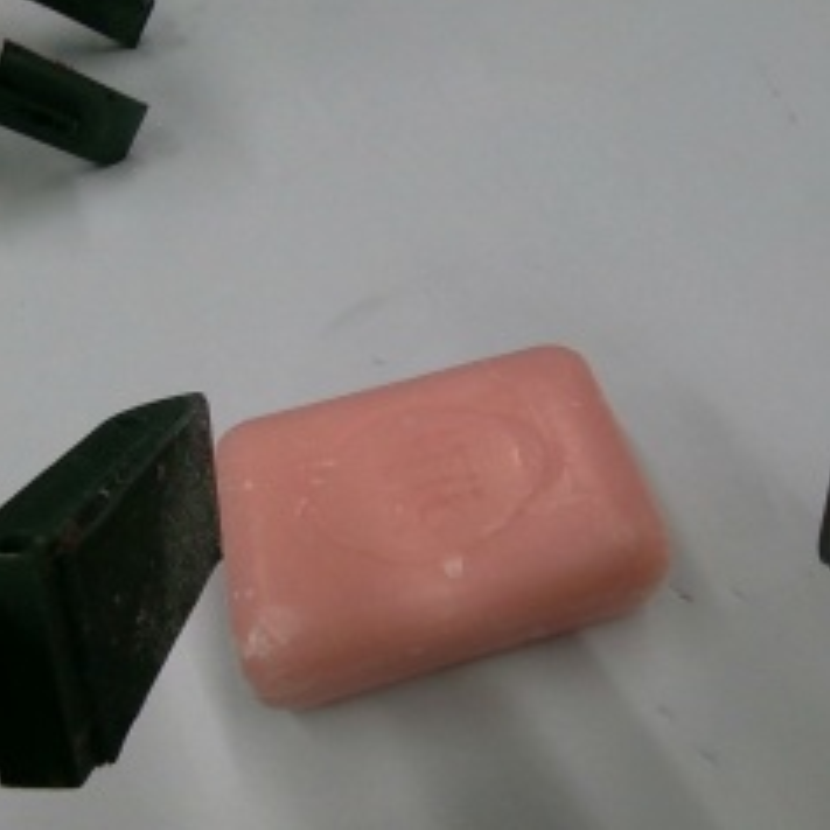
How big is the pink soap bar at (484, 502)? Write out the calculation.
Physical size ≈ 7.4 cm
Edge pixels: (228, 580), (630, 459)
Apparent size = √((630 − 228)² + (580 − 459)²) = 420 px
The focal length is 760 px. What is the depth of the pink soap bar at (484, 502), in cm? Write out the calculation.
Depth = focal length × physical size ÷ apparent size = 760 × 7.4 ÷ 420 = 13.4 cm
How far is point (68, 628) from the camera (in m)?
0.066
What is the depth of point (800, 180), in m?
0.220
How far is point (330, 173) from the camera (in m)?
0.237
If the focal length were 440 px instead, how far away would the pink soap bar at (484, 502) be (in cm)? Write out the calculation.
Depth = focal length × physical size ÷ apparent size = 440 × 7.4 ÷ 420 = 7.8 cm
